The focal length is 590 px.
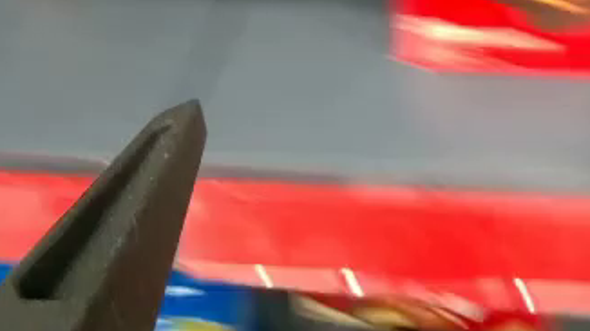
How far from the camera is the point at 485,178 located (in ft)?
0.728

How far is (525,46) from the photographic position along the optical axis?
9.76 inches

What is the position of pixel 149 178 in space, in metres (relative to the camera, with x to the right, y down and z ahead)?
(-0.023, 0.002, 0.103)

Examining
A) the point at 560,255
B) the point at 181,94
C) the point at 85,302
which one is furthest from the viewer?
the point at 181,94

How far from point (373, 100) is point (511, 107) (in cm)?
6.1

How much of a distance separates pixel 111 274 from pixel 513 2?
0.206m

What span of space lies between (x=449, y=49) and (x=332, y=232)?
99mm

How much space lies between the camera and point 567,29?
0.780 feet

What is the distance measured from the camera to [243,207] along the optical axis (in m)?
0.242

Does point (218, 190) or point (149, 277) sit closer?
point (149, 277)

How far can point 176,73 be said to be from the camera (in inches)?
11.40

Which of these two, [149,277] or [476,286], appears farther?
[476,286]

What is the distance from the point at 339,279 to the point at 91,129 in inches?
4.89

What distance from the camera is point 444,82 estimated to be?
262 mm

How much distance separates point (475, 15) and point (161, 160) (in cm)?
18.1

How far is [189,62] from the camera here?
29.4 cm

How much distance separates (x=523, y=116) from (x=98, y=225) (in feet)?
0.643

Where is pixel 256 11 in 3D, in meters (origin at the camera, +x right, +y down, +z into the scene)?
(-0.019, -0.082, 0.317)

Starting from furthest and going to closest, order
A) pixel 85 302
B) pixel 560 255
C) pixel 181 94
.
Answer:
pixel 181 94 → pixel 560 255 → pixel 85 302

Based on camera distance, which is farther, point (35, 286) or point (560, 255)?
point (560, 255)

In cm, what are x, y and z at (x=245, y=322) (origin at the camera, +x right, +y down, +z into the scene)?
(-4.1, 13.9, 54.4)

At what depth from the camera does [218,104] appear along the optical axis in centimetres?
27.1

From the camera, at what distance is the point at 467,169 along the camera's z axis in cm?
22.6
